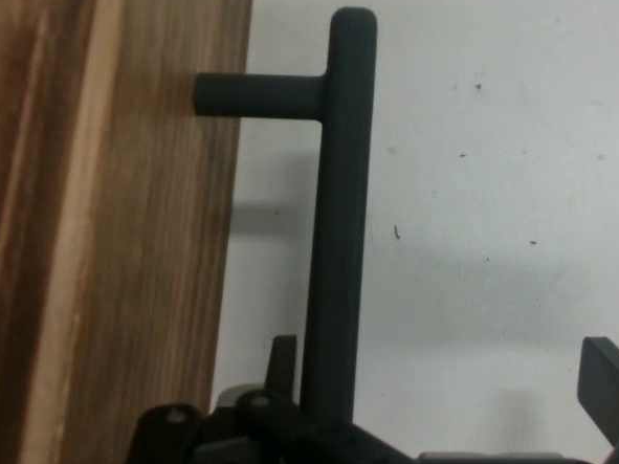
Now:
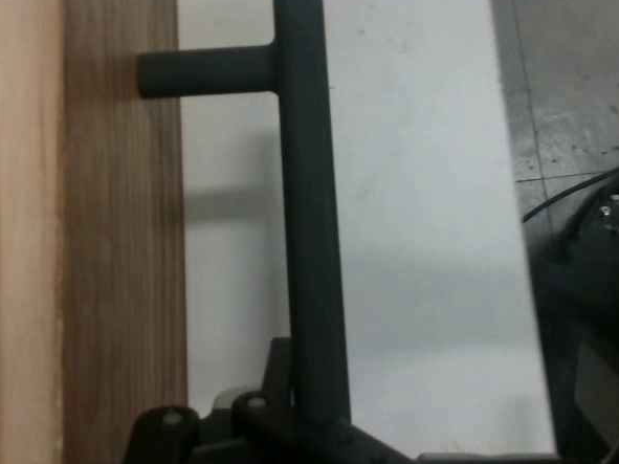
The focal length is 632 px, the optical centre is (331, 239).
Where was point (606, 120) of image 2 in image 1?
out of view
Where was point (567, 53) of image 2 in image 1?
out of view
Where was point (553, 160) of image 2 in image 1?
out of view
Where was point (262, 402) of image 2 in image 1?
on the gripper
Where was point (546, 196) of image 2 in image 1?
out of view
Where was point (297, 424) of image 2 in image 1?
on the gripper
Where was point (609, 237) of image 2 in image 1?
out of view
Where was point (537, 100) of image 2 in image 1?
out of view
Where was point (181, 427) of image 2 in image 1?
on the gripper
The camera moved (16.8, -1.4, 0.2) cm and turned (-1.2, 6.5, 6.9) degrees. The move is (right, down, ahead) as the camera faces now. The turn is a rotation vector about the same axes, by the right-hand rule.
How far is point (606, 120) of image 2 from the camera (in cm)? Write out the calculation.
In image 1: out of view, so can't triangulate
Depth by eye: about 82.1 cm
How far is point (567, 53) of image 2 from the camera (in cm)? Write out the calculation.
In image 1: out of view, so can't triangulate
Depth by eye: about 83.8 cm
